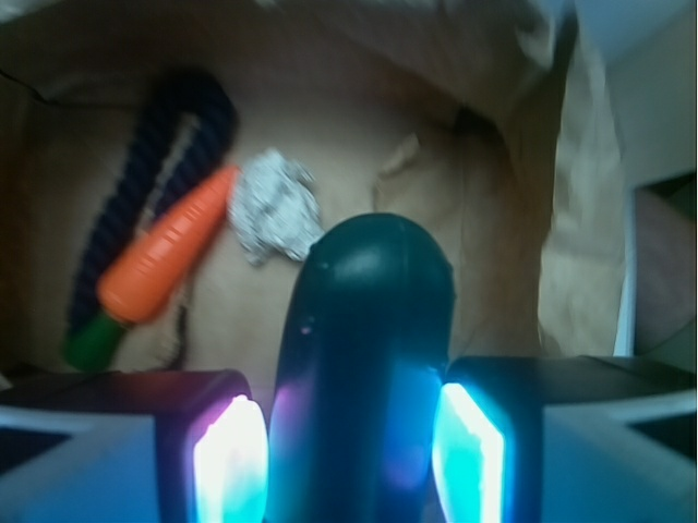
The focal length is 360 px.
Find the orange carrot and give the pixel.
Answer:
[165, 263]

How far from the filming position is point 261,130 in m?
0.220

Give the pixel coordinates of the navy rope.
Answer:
(165, 143)

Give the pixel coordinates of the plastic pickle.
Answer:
[370, 360]

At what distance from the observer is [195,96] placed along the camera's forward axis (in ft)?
0.693

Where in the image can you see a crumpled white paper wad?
(275, 206)
